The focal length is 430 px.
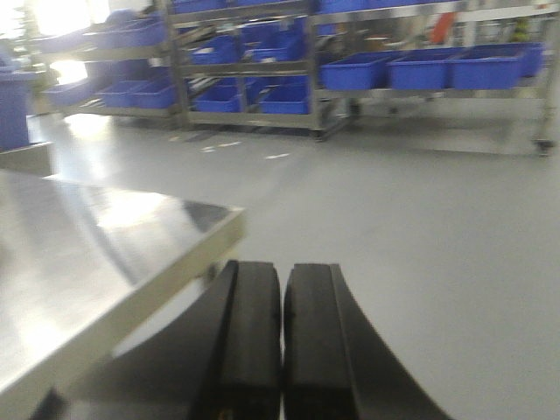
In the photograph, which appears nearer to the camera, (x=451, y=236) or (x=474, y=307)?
(x=474, y=307)

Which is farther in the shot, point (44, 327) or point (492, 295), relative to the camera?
point (492, 295)

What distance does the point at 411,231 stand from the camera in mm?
1898

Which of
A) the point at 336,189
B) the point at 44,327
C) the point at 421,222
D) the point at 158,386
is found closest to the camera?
the point at 158,386

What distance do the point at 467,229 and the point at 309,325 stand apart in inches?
76.99

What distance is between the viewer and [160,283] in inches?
17.09

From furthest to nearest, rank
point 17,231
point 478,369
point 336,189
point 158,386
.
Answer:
point 336,189 > point 478,369 > point 17,231 > point 158,386

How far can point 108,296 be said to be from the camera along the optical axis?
1.307ft

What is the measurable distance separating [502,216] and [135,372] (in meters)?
2.126

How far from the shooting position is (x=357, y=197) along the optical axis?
227.7 centimetres

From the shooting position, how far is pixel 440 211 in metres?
2.023

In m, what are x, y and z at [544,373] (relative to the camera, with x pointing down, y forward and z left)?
(0.491, 1.181, -0.744)

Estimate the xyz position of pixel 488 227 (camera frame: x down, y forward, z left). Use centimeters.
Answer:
(14.9, 186.0, -93.1)

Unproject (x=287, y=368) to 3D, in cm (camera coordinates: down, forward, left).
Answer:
(3.3, 8.2, -0.3)

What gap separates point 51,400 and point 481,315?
5.111 ft

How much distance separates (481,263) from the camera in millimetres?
1639

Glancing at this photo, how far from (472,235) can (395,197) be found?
0.475m

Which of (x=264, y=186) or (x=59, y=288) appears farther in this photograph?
(x=264, y=186)

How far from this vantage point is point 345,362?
81mm

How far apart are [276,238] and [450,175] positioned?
1059mm

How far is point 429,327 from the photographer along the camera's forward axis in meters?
1.385

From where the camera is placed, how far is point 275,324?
9.7 centimetres

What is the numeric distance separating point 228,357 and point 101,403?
2.8cm
